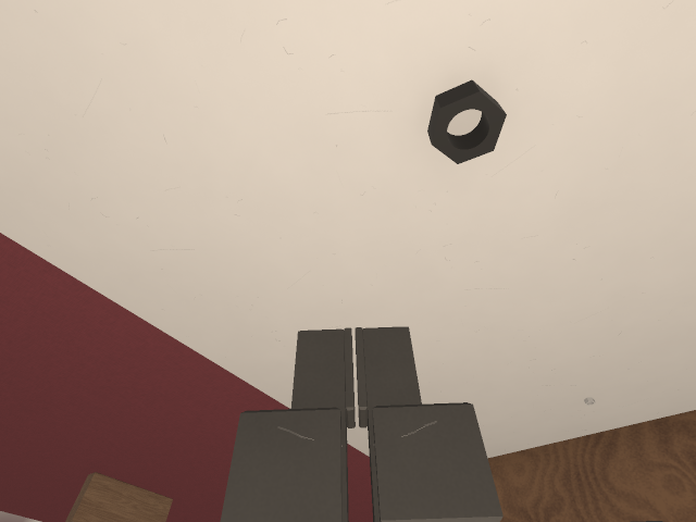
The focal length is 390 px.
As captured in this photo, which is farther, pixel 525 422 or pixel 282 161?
pixel 525 422

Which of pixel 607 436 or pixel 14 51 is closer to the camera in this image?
pixel 14 51

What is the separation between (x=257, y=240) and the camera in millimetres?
316

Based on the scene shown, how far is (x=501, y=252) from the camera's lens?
317 mm

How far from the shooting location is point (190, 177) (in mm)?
279

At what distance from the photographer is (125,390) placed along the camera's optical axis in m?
1.84

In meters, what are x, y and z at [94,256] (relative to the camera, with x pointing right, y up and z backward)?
(-0.217, 0.004, -0.332)

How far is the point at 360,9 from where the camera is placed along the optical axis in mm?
207

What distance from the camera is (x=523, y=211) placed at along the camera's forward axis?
0.950 feet

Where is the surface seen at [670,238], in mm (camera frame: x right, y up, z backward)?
(251, 17, -302)

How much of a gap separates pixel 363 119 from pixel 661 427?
550 millimetres

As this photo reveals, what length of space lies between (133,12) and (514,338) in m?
0.40

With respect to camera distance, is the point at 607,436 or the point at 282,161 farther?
the point at 607,436

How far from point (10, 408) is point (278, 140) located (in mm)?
2559

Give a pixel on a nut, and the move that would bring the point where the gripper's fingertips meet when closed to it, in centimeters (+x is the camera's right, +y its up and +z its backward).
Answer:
(475,137), offset (7.8, 10.0, -12.6)

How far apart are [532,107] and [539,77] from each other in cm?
1.7

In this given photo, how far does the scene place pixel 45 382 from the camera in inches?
71.28

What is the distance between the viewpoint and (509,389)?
0.45 metres
